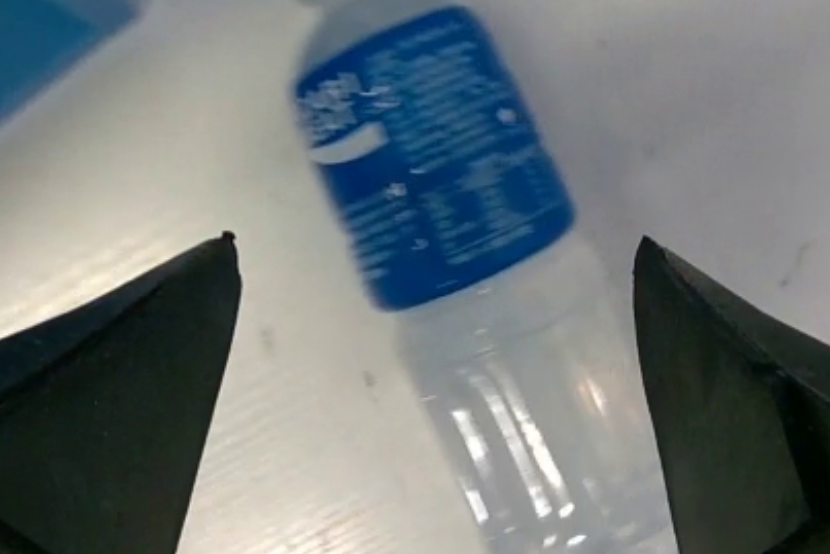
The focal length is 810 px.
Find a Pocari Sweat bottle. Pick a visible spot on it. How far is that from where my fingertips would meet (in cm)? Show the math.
Where the fingertips would meet: pixel (432, 262), depth ≈ 14.9 cm
Pocari Sweat bottle: pixel (447, 190), depth ≈ 21.0 cm
Ahead = object depth − fingertip depth = 21.0 − 14.9 = 6.1 cm
Right of the fingertips ≈ 0.2 cm
Down from the fingertips ≈ -1.1 cm
Total distance = √(ahead² + right² + down²) = √(6.1² + 0.2² + (-1.1)²) = 6.2 cm
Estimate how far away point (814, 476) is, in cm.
7.1
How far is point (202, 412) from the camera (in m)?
0.128
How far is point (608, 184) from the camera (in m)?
0.275
